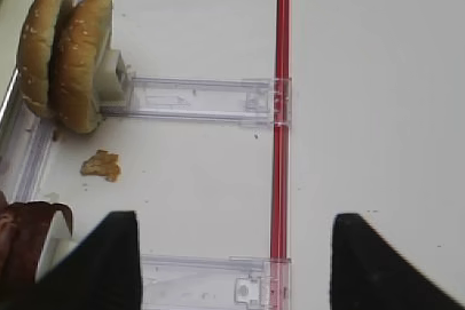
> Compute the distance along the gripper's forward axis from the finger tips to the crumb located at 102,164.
Approximately 9.1 in
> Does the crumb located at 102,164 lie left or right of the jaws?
Left
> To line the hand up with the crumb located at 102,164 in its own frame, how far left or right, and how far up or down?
3.4 in to the left and 4.0 in down
